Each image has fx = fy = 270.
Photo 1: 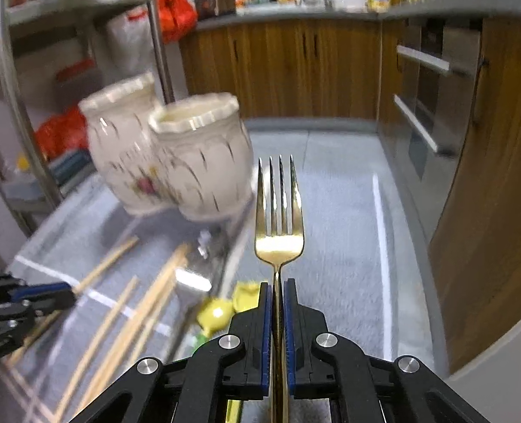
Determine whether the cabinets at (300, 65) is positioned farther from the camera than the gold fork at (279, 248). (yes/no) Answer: Yes.
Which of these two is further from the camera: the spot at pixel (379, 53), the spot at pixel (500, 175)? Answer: The spot at pixel (379, 53).
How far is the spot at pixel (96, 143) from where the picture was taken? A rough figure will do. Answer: Approximately 19 centimeters.
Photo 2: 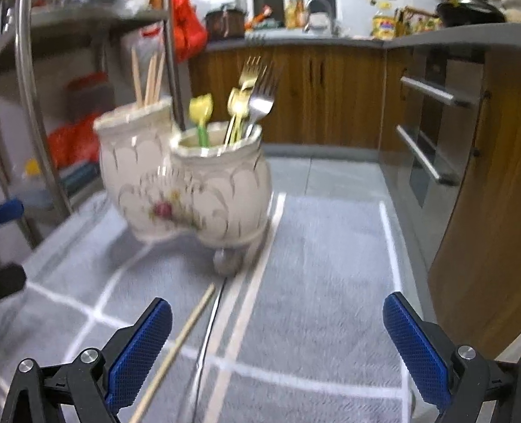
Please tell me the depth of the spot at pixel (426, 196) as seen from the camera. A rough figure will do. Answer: Approximately 72 centimeters.
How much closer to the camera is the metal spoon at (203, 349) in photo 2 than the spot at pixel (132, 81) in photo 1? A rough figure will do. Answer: 7 centimeters.
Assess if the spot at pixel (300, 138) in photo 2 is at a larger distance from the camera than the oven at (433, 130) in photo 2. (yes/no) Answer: Yes.
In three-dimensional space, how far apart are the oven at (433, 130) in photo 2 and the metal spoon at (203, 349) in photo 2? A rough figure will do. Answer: Approximately 83 centimeters.
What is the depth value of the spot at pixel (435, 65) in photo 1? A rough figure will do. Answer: Approximately 46 centimeters.
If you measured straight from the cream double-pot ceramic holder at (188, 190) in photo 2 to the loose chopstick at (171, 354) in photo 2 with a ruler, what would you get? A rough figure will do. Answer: Approximately 13 centimeters.
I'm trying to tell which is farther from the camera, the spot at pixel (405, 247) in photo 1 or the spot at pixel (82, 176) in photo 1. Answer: The spot at pixel (405, 247) in photo 1.
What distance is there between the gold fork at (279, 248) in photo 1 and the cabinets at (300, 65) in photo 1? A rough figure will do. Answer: Approximately 150 centimeters.
